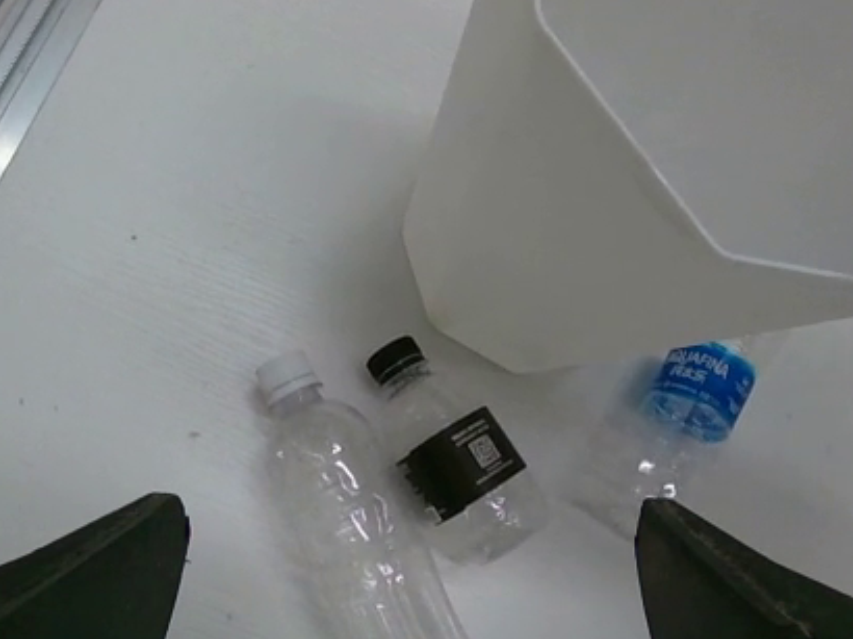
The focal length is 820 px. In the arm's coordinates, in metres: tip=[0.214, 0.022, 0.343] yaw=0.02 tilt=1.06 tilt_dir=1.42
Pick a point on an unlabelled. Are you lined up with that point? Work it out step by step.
Unlabelled: pixel (363, 567)
Spot straight below the gripper: (260, 536)
Offset right in the image ≈ 0.050 m
Offset up in the image ≈ -0.016 m
Image right, in the arm's axes = (cos(yaw), sin(yaw)) = (cos(0.02), sin(0.02)) = (1.000, 0.020)
Image up, in the arm's axes = (-sin(yaw), cos(yaw)) = (-0.020, 1.000)
Move = offset right · image right + offset up · image up = 0.050 · (1.000, 0.020) + (-0.016) · (-0.020, 1.000) = (0.050, -0.015) m
New position = tip + move = (0.214, 0.022) + (0.050, -0.015) = (0.264, 0.007) m
Length of the move = √(0.050² + (-0.015)²) = 0.052 m
Lined up (within 0.02 m)? 0.052 ≥ 0.02, so no
